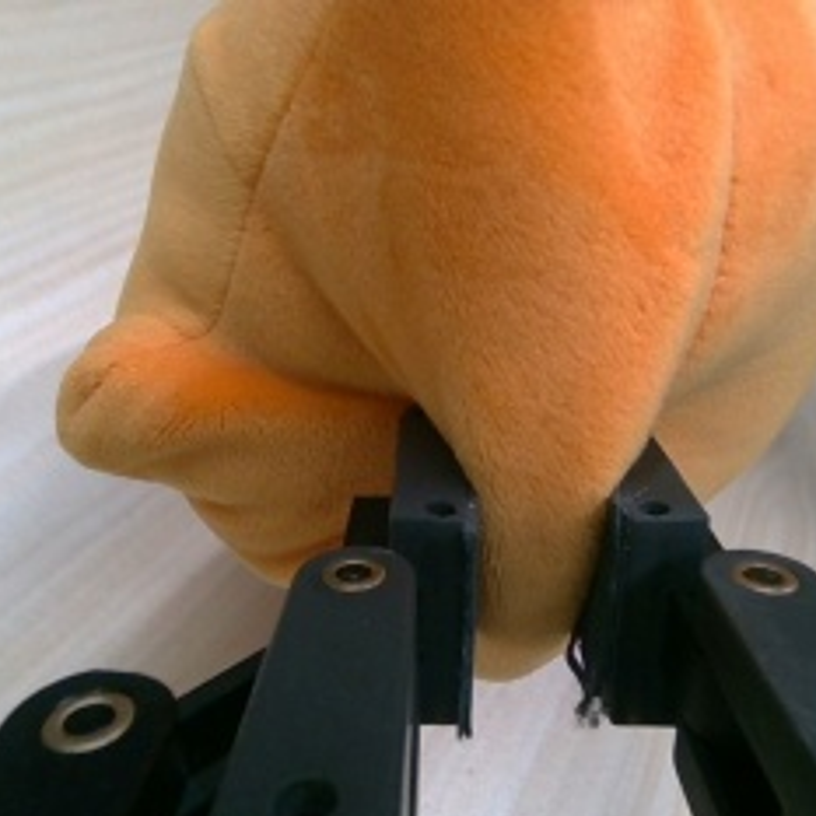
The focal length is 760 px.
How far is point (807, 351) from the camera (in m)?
0.117
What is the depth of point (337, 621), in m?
0.065
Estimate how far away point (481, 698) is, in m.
0.196
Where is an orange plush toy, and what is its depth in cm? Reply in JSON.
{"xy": [513, 204], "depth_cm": 7.7}
